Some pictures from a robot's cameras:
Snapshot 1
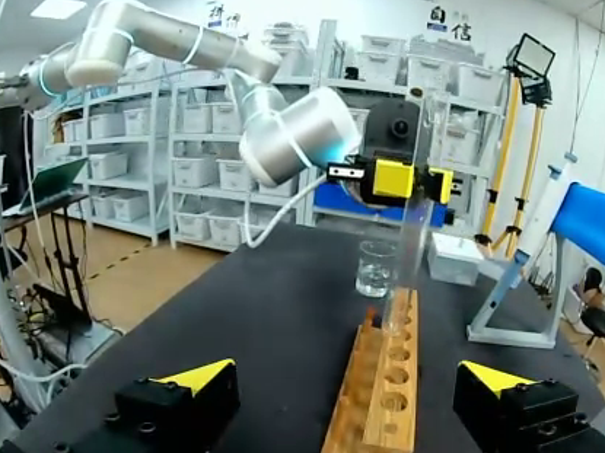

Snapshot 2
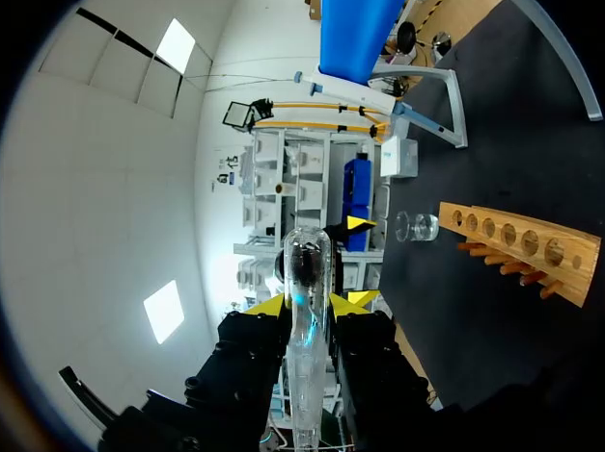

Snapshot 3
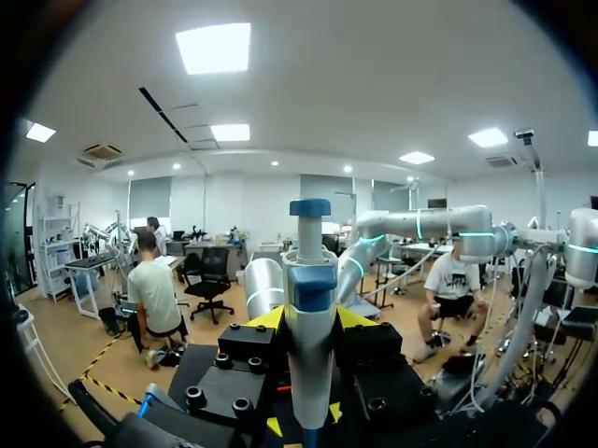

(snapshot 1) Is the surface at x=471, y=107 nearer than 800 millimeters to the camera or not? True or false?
False
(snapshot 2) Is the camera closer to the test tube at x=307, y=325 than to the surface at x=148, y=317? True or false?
True
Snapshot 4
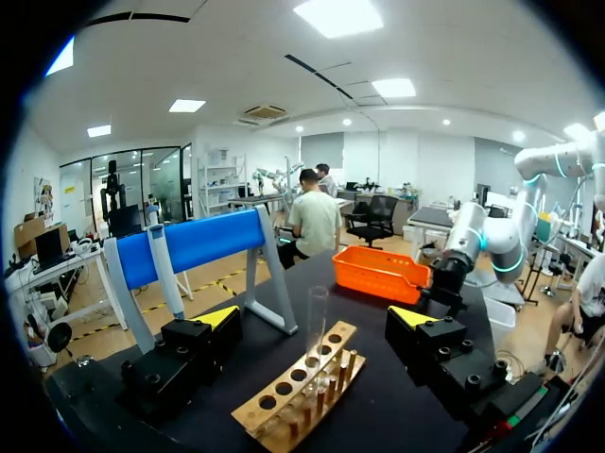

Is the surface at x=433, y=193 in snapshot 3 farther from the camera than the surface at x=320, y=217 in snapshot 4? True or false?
True
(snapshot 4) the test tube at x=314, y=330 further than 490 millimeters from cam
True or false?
False
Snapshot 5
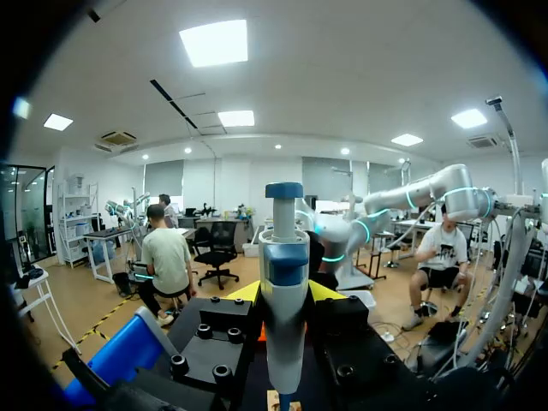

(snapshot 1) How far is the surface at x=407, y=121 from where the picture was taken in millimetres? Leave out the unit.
288
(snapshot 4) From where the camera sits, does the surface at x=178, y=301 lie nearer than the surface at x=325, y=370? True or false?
True
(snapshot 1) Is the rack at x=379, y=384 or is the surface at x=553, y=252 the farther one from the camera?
surface at x=553, y=252
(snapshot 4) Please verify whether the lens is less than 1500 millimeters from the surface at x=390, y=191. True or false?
False
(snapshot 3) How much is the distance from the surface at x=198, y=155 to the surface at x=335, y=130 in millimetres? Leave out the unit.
2631
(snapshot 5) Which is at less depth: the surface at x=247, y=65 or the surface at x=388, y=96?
surface at x=247, y=65
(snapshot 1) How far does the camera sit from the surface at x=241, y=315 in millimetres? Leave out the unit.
442
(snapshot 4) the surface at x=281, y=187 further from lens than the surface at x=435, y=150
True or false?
False
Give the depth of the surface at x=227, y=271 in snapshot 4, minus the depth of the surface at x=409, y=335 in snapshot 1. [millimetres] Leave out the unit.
2038
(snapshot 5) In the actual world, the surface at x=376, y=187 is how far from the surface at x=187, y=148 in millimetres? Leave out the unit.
6014
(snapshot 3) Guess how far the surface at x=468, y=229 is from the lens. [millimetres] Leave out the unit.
453
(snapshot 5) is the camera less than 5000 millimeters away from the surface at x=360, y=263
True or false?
True
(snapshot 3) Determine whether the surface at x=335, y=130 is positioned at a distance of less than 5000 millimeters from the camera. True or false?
True
